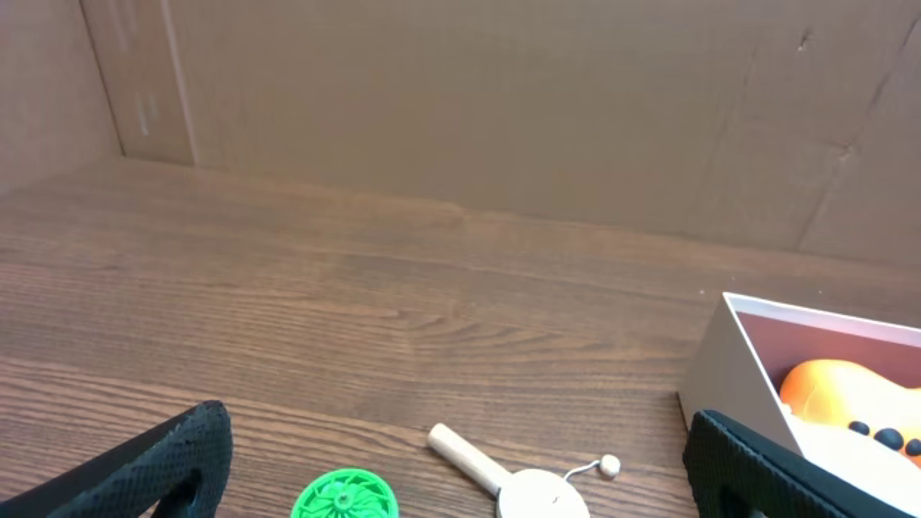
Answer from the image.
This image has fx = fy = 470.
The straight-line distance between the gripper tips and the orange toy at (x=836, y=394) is 292 mm.
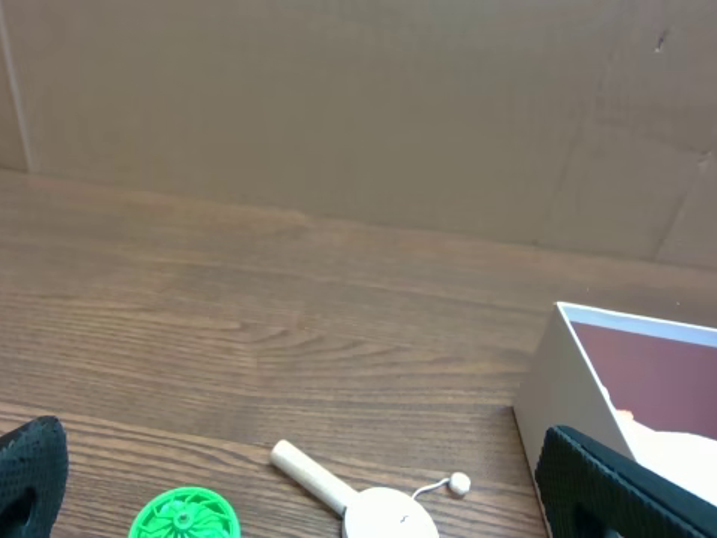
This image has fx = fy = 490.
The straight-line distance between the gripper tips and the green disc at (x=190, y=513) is 170 mm.
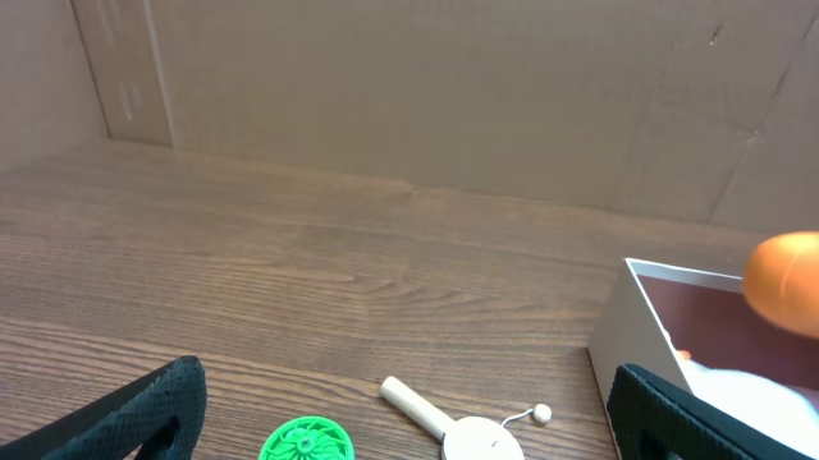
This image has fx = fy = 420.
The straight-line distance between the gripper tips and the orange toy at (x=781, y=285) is 253 mm.
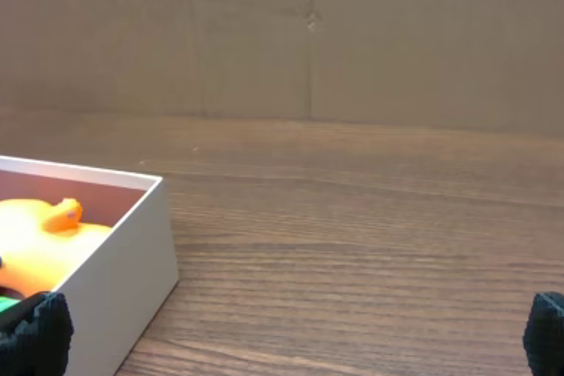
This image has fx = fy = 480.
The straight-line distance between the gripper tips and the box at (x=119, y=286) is 225 mm.
